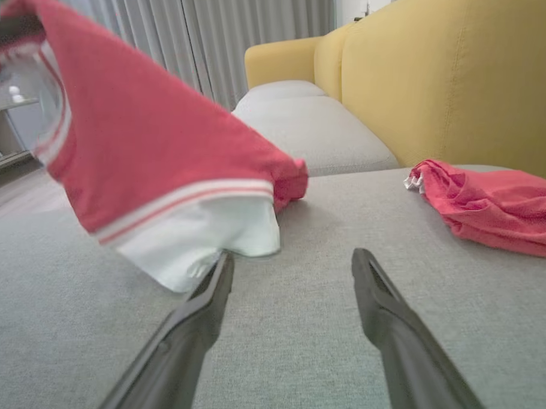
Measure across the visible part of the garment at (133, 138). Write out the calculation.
Real size: about 14.0 cm
Edges: (79, 220), (175, 77)
Apparent size = sqrt((175 - 79)^2 + (220 - 77)^2) = 172 px
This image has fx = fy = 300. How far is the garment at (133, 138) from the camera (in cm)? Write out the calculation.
Distance from the camera = focal length * real size / apparent size = 300 * 14.0 / 172 = 24.4 cm
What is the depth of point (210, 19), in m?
3.12
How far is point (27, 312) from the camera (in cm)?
24.8
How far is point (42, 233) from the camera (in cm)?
37.9
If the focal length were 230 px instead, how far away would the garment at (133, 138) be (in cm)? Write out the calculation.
Distance from the camera = focal length * real size / apparent size = 230 * 14.0 / 172 = 18.7 cm
